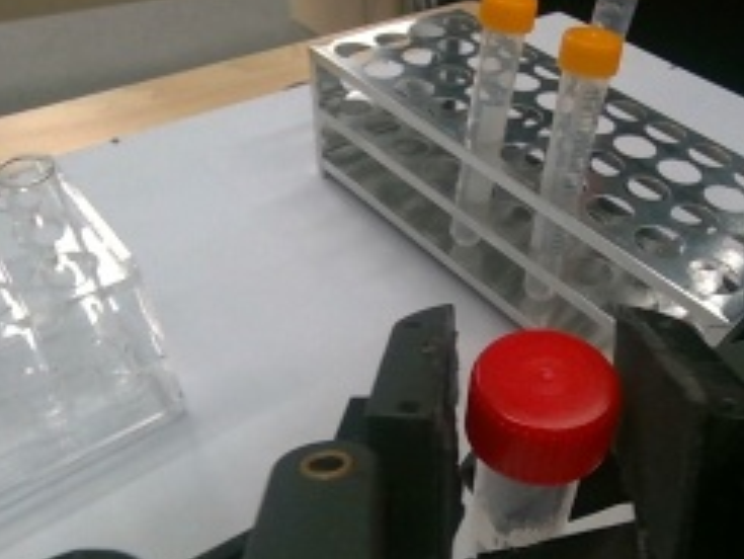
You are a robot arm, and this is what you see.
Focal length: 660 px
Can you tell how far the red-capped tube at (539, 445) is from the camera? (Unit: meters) It's 0.092m away.
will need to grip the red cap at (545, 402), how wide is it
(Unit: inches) That'd be about 0.8in.
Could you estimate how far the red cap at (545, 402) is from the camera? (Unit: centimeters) Looks like 9.4cm.
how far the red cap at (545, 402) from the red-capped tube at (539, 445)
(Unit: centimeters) About 0.6cm.
